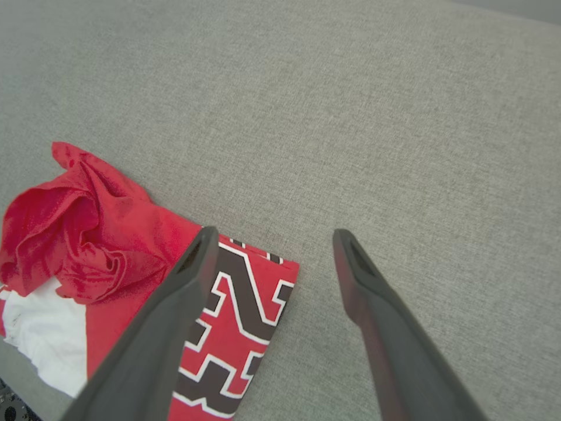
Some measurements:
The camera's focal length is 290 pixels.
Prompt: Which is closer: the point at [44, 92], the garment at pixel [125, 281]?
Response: the garment at pixel [125, 281]

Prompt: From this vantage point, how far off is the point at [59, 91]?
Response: 29 centimetres

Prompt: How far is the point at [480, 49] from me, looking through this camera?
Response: 24 centimetres

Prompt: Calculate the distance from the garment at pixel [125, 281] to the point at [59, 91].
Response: 25 centimetres

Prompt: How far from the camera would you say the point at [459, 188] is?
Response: 20 centimetres

